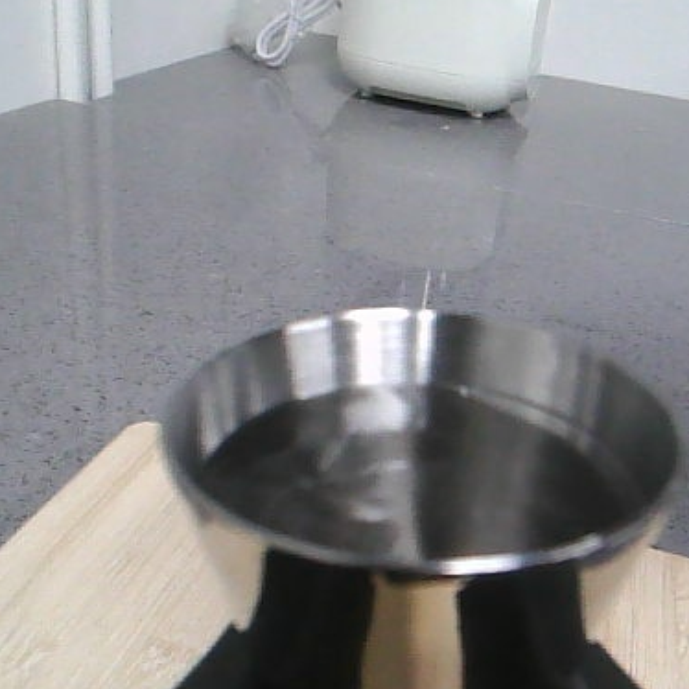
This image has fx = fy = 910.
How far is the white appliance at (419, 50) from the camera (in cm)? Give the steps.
Physical size ≈ 20.9 cm
Endpoints: (339, 50), (540, 50)
Apparent size = 540 − 339 = 201 px
Depth = focal length × physical size / apparent size = 910 × 20.9 / 201 = 94.6 cm
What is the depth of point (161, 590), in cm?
26.1
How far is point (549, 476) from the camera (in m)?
0.099
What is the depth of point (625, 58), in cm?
120.9
